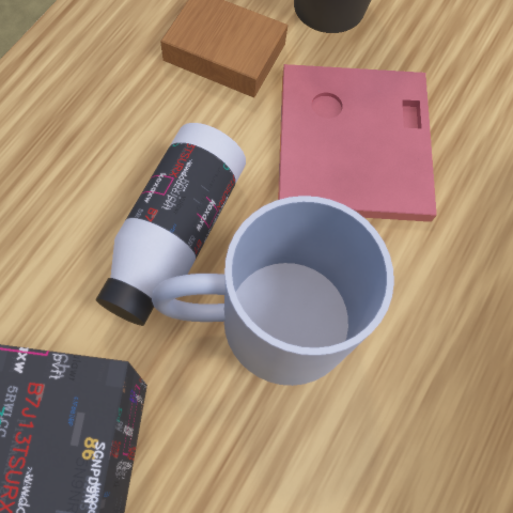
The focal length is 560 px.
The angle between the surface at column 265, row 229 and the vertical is 0°.
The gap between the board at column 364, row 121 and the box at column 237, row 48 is 0.9 cm.
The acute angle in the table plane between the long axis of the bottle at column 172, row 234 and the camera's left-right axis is 66°.
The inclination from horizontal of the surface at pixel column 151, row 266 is 33°.
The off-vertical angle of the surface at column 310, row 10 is 7°.
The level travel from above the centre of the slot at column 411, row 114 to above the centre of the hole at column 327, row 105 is 5.6 cm.
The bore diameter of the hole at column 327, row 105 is 2.1 cm.
